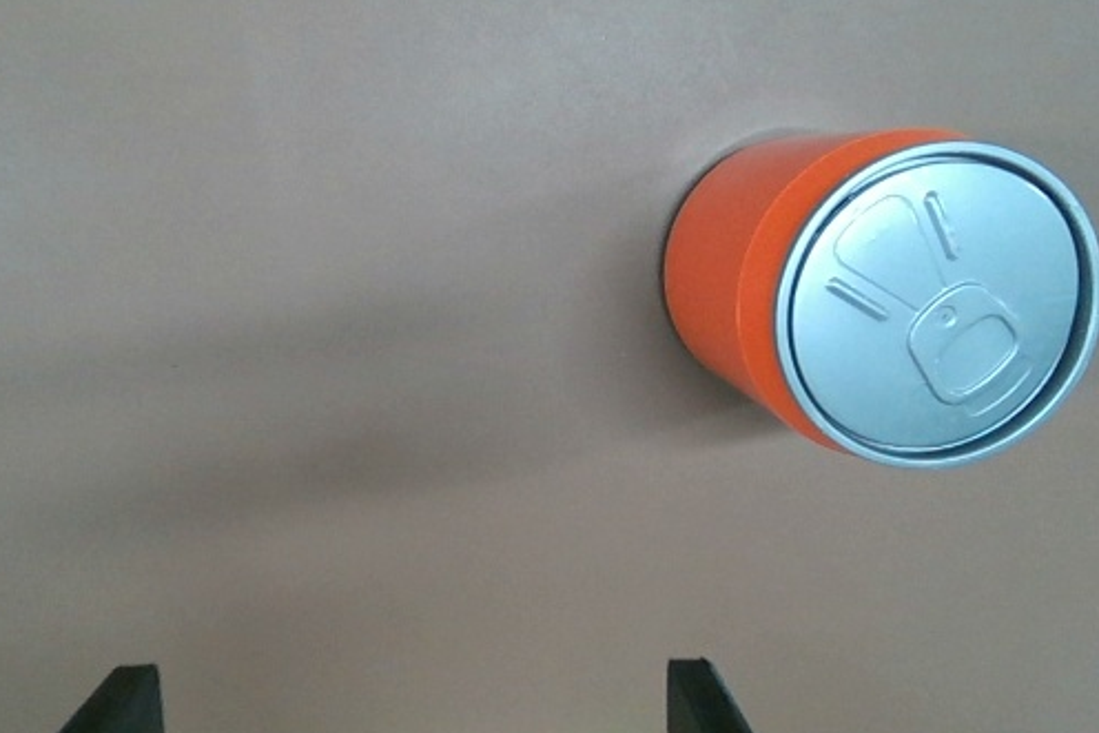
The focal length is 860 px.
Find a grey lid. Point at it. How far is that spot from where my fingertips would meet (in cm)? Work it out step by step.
Where the fingertips would meet: pixel (416, 674), depth ≈ 16.4 cm
Grey lid: pixel (942, 286), depth ≈ 42.4 cm
Forward = object depth - fingertip depth = 42.4 - 16.4 = 26.0 cm
Right of the fingertips ≈ 24.4 cm
Down from the fingertips ≈ -9.7 cm
Straight-line distance = √(forward² + right² + down²) = √(26.0² + 24.4² + (-9.7)²) = 37.0 cm
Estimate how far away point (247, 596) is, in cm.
66.8
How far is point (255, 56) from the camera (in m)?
0.578
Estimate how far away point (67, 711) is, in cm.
68.7
